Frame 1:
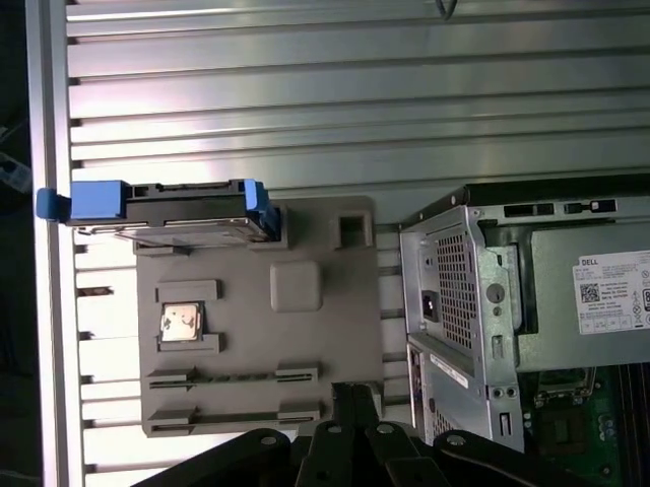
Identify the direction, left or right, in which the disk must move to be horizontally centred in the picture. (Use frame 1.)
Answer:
right
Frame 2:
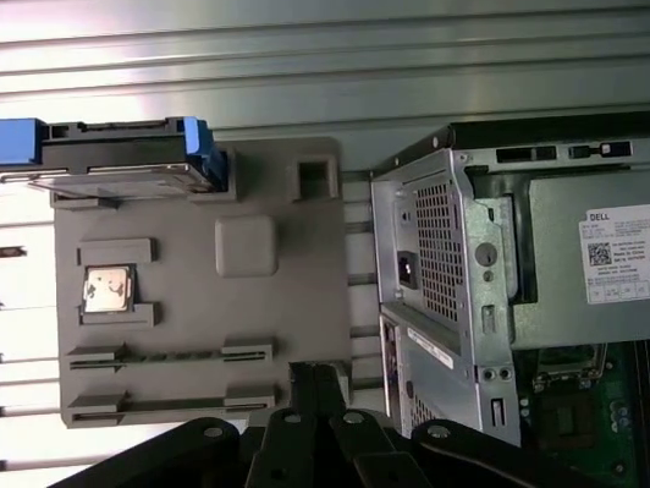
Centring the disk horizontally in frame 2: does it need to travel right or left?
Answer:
right
